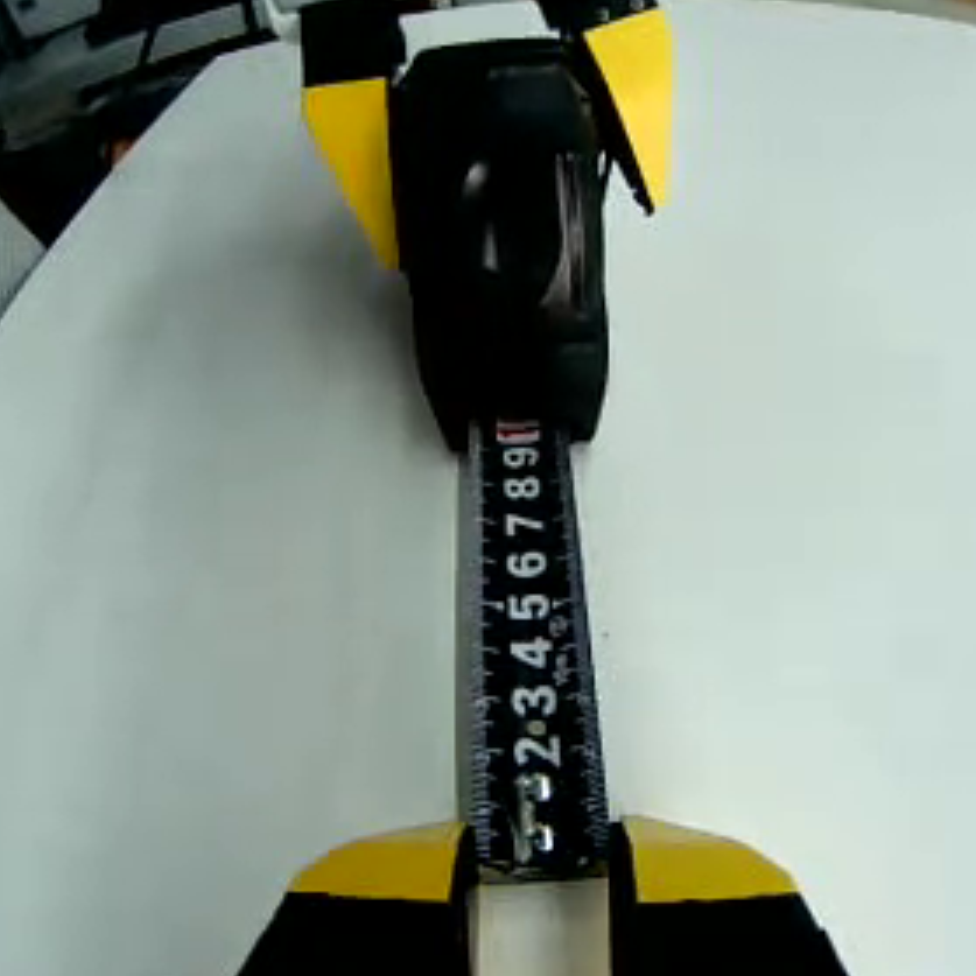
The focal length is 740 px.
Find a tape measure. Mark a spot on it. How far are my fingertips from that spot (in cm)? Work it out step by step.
Where the fingertips would meet: at (549, 816), depth: about 12.5 cm
Tape measure: at (540, 816), depth: about 11.1 cm
Ahead = object depth - fingertip depth = 11.1 - 12.5 = -1.4 cm
Right of the fingertips: about -0.2 cm
Down from the fingertips: about -0.7 cm
Total distance = sqrt(ahead^2 + right^2 + down^2) = sqrt((-1.4)^2 + (-0.2)^2 + (-0.7)^2) = 1.6 cm
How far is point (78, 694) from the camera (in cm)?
14.8
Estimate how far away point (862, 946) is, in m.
0.105
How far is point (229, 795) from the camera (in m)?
0.133
